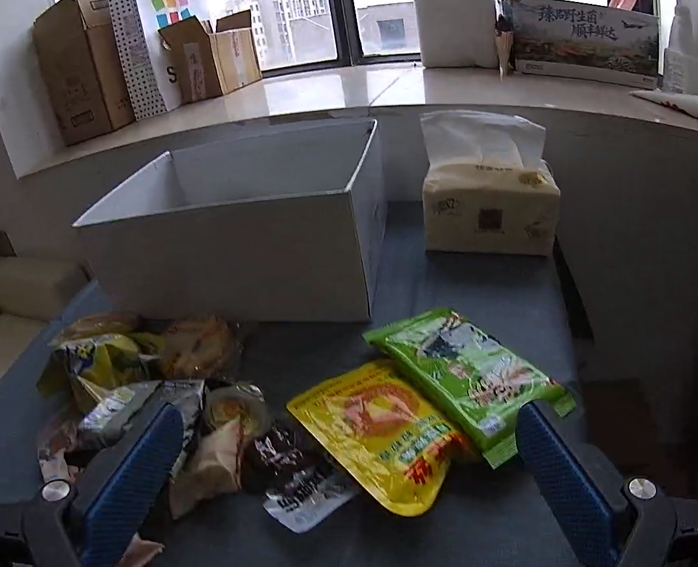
**Depth of the point at [523, 485] from the viewer? Give it in inches.**
Approximately 8.0 inches.

**Say the depth of the point at [179, 212]. Give it in inches.**
Approximately 11.9 inches.

**Which is at a greater distance from the camera, the point at [440, 537] or the point at [152, 230]?**
The point at [152, 230].

**Work out which of the point at [290, 2] and the point at [408, 522] is closer to the camera.**
The point at [408, 522].

**From the camera, how far is the point at [282, 489]? Give it in inches.**
Approximately 8.5 inches.

